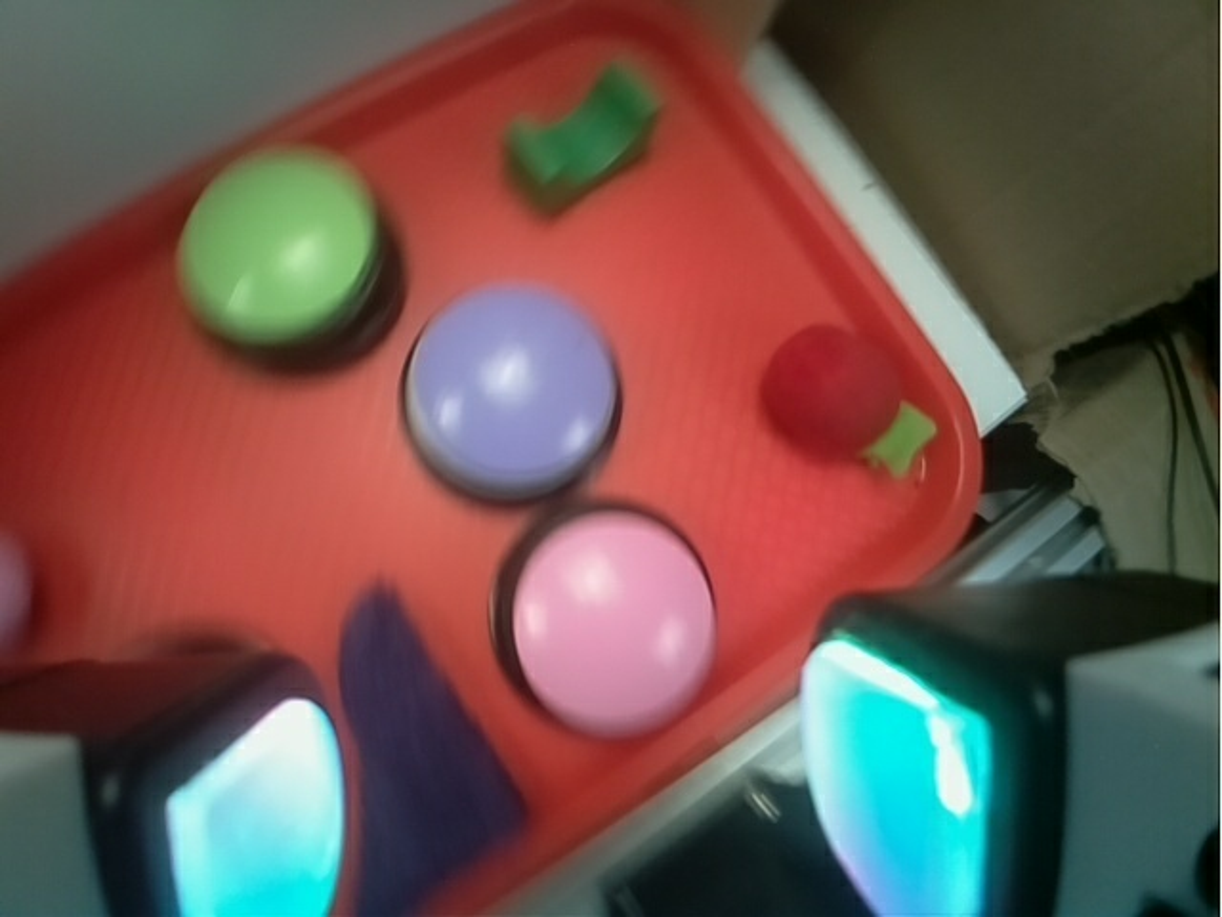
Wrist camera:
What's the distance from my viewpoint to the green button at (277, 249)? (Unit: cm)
23.9

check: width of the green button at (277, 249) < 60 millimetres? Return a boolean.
false

